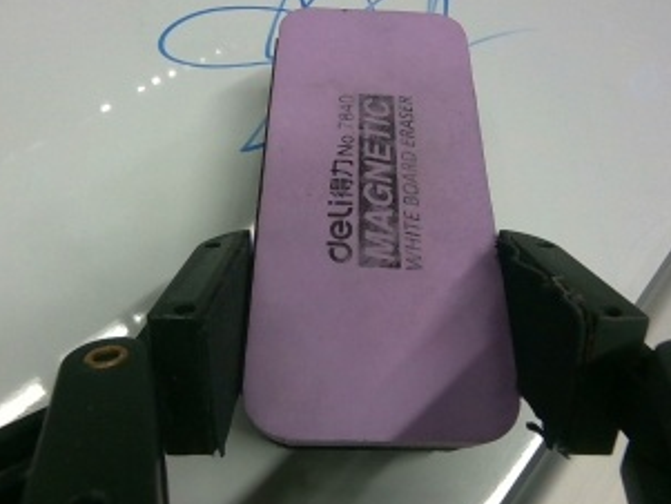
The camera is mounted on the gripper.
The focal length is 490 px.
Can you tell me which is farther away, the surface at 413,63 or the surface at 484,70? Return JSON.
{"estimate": "surface at 484,70"}
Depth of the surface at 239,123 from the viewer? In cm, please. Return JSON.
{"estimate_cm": 14.7}
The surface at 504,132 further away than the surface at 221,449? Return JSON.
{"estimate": true}
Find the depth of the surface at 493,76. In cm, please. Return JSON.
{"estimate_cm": 17.7}
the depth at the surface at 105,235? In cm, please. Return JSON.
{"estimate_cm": 12.3}
